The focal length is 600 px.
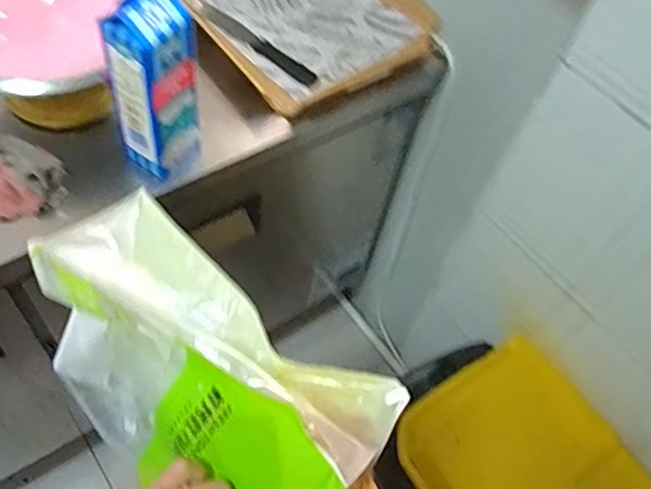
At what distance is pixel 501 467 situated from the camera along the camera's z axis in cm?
92.9

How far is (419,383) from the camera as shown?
43.05 inches

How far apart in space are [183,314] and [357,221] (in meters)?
0.851

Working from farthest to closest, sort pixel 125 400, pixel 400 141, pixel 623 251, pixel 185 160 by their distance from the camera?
pixel 400 141 → pixel 623 251 → pixel 185 160 → pixel 125 400

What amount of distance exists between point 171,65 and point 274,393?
0.435 meters

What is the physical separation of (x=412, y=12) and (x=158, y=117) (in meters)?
0.517

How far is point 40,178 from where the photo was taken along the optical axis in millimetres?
715

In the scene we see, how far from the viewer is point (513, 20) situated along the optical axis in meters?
0.912

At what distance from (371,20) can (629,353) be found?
653mm

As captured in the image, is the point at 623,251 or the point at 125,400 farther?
the point at 623,251

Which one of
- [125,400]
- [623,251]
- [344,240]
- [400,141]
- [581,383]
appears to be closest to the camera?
[125,400]

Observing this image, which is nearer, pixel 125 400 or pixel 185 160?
pixel 125 400

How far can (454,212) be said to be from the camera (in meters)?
1.132

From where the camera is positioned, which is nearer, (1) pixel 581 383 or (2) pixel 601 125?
(2) pixel 601 125

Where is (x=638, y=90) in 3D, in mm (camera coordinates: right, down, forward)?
(371, -178, 781)

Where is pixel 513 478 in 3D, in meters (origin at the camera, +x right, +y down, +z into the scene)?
(0.292, 0.365, 0.921)

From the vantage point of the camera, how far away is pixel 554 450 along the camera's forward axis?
3.128 ft

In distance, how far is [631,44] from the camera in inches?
30.07

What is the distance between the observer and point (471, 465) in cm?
92.6

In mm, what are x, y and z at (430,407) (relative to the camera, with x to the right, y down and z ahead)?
(171, 269, 974)

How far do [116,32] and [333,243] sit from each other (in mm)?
734

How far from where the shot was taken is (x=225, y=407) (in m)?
0.418

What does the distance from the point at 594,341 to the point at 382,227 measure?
491 mm
